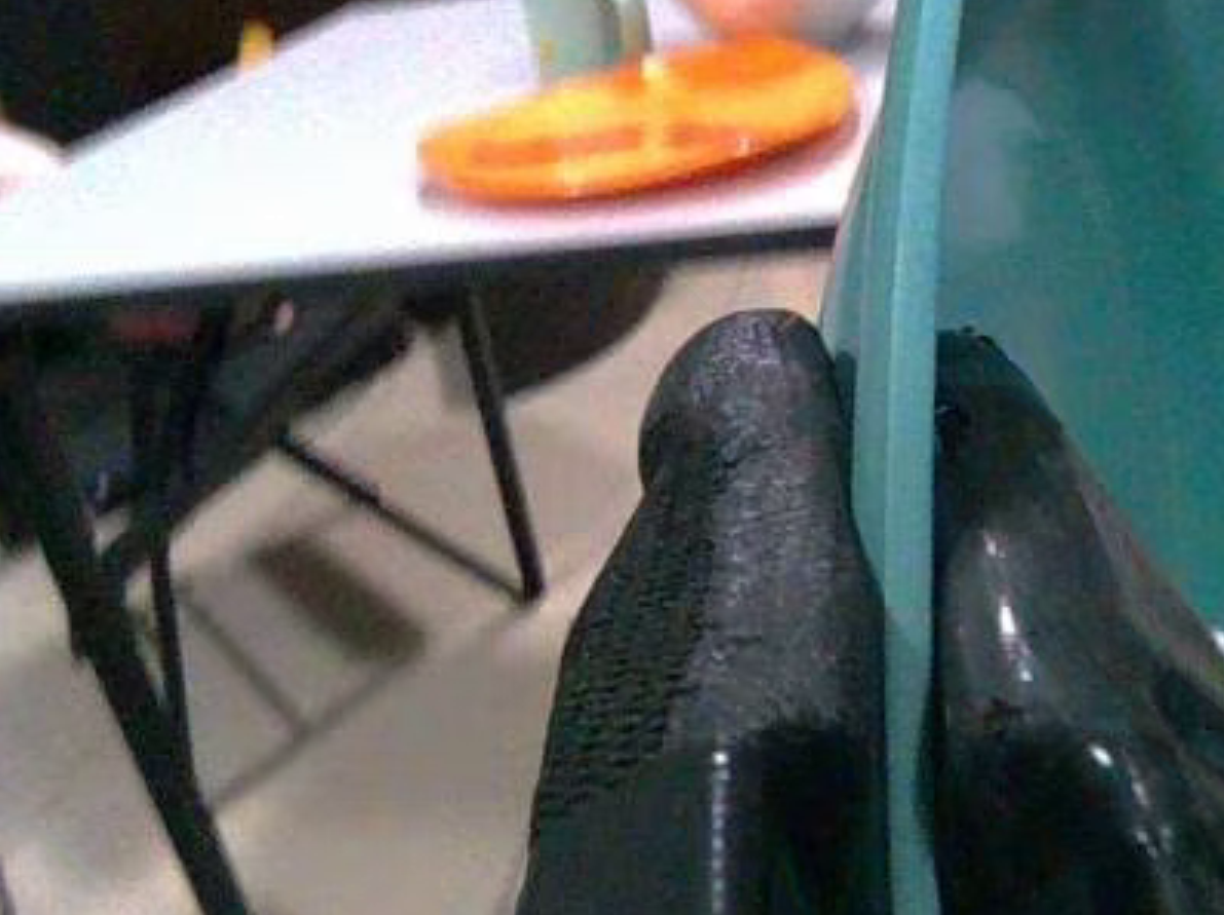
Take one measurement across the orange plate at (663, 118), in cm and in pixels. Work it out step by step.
Actual size: about 21.9 cm
Edge pixels: (431, 177), (850, 72)
Size in the image = sqrt((850 - 431)^2 + (177 - 72)^2) = 432 px
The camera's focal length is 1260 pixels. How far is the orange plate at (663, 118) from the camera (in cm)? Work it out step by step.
Distance = focal length * actual size / size in the image = 1260 * 21.9 / 432 = 63.9 cm
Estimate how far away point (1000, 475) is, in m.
0.070
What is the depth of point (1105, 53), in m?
0.174
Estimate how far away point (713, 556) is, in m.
0.065
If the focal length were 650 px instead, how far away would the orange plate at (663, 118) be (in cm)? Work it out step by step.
Distance = focal length * actual size / size in the image = 650 * 21.9 / 432 = 33.0 cm
